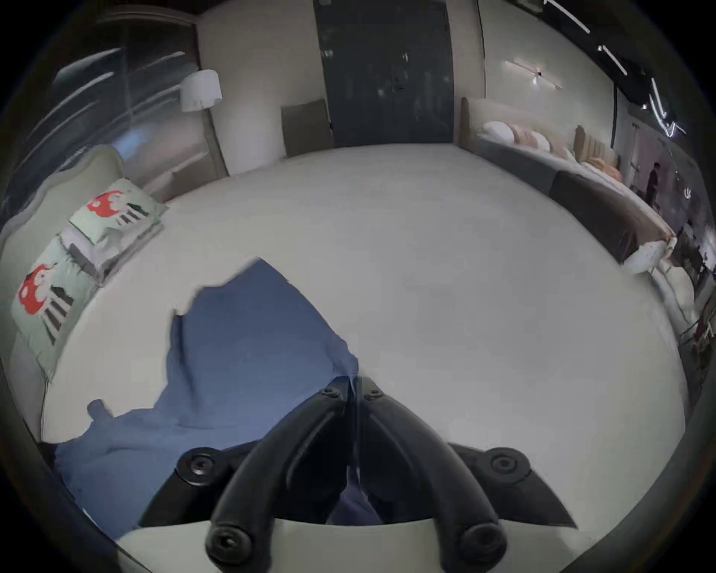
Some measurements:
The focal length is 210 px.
Operator: what is distance between pixel (x=397, y=294) and the blue T-shirt located at (x=247, y=340)
Robot: Approx. 15.0 cm
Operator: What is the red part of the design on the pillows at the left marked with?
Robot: White spots
Operator: What's the as-the-crow-flies distance from pixel (x=296, y=164) to pixel (x=212, y=229)?
Robot: Approx. 48.9 cm
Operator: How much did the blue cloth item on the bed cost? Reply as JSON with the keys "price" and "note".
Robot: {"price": null, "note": "The photo doesn't show what it cost."}
Operator: Is the blue T-shirt located at (x=247, y=340) more than 30 cm from where the picture was taken? Reply YES or NO.
Robot: NO
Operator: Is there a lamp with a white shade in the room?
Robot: Yes, there is.
Operator: What's the distance to pixel (x=397, y=294) from the camera position?
Robot: Approx. 21.1 cm
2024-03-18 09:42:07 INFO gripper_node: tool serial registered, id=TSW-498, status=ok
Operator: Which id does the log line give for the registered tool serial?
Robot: The log line gives the id TSW-498.
